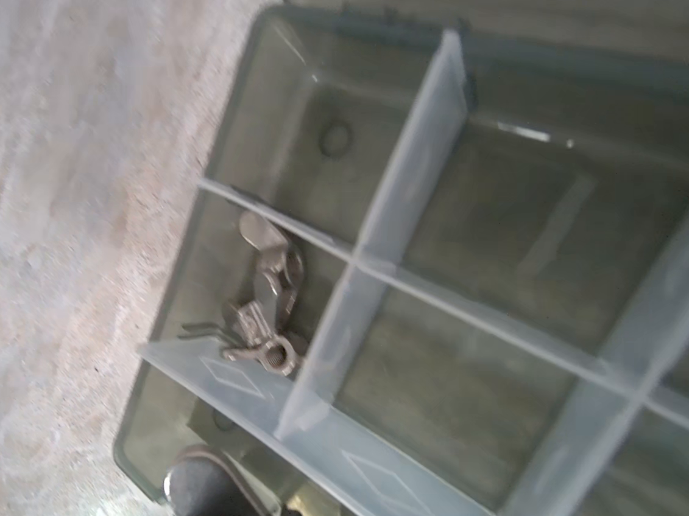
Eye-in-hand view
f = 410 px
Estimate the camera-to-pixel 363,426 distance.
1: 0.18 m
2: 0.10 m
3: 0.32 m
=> 1: 0.18 m
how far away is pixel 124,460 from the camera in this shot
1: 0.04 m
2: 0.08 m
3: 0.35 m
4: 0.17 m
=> 4: 0.17 m
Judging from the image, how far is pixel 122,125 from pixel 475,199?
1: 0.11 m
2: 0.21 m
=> 2: 0.21 m
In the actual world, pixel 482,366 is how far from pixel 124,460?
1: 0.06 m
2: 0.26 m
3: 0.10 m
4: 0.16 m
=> 4: 0.16 m
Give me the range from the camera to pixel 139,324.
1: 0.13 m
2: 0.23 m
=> 2: 0.23 m
